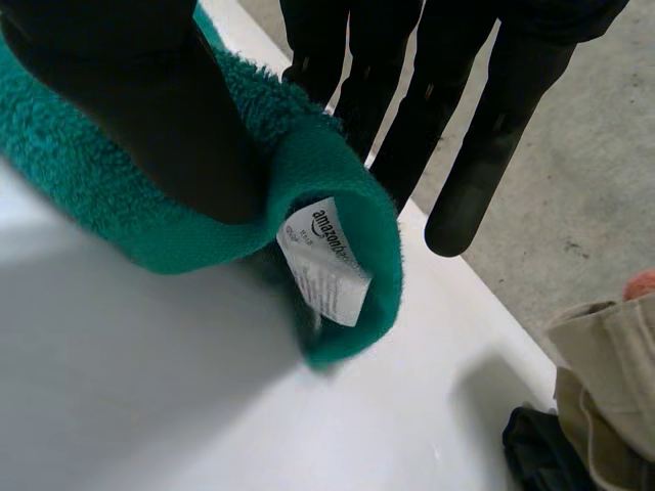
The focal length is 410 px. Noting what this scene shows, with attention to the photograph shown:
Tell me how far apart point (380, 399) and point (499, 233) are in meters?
0.38

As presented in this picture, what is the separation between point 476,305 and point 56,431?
37.3cm

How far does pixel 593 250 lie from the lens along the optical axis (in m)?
0.46

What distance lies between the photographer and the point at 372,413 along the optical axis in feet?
0.55

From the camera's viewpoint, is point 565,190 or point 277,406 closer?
point 277,406

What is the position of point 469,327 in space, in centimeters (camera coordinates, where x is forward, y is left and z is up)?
(32.7, -11.8, -7.0)

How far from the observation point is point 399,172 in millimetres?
133

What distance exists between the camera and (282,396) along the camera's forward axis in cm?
14.1

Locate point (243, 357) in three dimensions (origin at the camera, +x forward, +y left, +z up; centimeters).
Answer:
(14.0, 2.8, -4.0)

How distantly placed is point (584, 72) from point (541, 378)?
1.084 feet

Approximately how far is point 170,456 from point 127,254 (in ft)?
0.21

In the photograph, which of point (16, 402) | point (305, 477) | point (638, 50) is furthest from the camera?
point (638, 50)

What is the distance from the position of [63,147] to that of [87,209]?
0.02 m

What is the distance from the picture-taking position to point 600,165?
17.53 inches

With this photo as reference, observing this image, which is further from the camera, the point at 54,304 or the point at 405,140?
the point at 405,140

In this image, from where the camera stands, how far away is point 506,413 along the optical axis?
0.26m

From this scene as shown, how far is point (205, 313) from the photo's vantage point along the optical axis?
0.14 m

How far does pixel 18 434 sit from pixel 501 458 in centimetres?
22.5

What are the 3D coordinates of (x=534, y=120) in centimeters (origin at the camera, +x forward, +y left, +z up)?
(46.3, -24.4, 14.1)

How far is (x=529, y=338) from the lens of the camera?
0.48 metres

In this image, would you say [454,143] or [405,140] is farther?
[454,143]

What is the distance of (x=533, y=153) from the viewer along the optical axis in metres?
0.47

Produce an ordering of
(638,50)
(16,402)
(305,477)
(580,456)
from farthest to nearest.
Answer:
(638,50), (580,456), (305,477), (16,402)
